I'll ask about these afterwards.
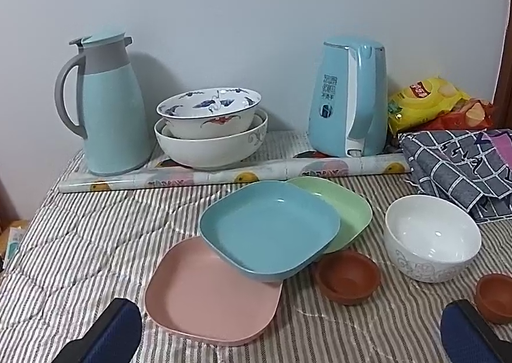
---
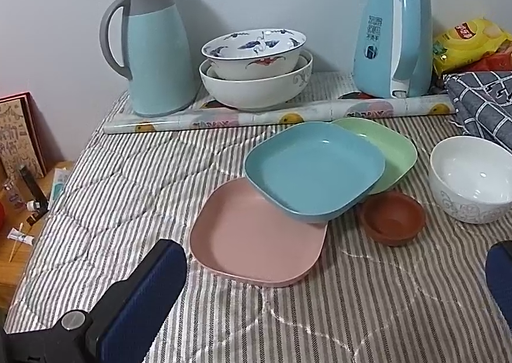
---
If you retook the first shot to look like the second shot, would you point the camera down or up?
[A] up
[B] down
B
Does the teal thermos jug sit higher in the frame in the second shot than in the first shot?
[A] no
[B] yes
B
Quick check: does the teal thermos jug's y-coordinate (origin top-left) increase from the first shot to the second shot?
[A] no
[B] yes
A
